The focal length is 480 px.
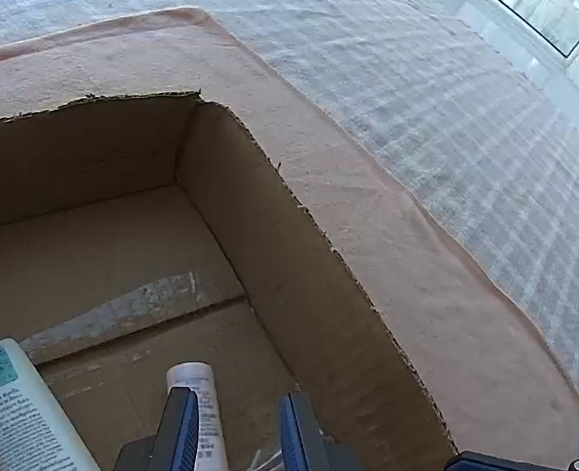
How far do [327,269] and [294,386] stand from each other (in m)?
0.064

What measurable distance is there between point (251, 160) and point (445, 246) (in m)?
0.193

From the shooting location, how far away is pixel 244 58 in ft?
1.315

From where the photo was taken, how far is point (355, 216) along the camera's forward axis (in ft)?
1.081

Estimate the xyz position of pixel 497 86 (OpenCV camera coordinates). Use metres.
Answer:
(0.335, -0.241, 0.688)

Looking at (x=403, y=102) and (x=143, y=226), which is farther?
(x=403, y=102)

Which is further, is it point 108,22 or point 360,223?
point 108,22

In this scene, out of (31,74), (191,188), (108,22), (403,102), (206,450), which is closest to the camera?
(206,450)

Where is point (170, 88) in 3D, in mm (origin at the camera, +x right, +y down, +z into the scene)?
(-86, -110, 334)

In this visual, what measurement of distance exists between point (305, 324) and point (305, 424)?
0.117m

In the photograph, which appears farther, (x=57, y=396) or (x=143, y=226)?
(x=143, y=226)

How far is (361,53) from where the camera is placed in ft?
1.714

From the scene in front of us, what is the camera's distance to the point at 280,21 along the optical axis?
1.616 ft

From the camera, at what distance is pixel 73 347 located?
0.190 meters

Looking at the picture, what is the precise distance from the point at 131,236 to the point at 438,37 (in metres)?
0.657

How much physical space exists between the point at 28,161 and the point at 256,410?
0.158m

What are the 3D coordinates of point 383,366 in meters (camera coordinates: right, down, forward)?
(0.040, 0.054, 0.192)

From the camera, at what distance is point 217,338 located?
0.737 ft

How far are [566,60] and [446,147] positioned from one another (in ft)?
3.504

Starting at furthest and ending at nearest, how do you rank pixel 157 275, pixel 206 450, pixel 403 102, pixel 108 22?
pixel 403 102, pixel 108 22, pixel 157 275, pixel 206 450

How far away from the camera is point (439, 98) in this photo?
541 mm

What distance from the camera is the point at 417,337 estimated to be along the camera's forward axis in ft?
0.944

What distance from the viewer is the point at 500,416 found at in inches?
11.01
